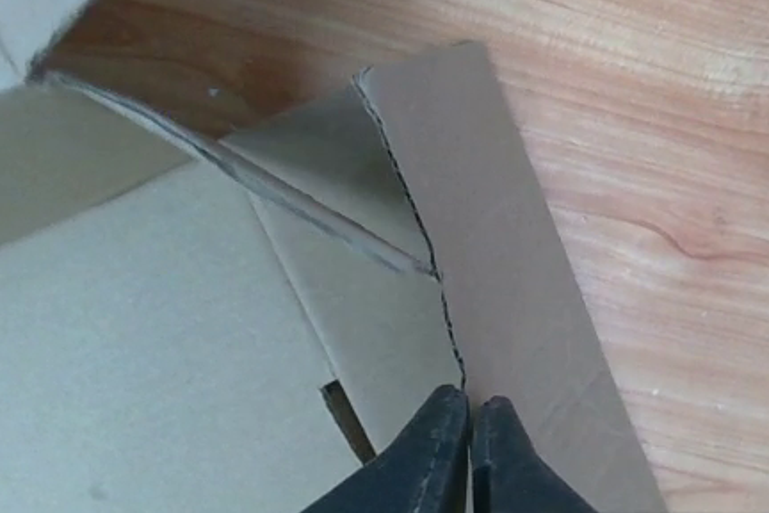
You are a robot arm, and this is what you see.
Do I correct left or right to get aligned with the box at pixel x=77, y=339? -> left
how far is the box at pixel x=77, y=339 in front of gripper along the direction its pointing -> roughly 2.9 cm
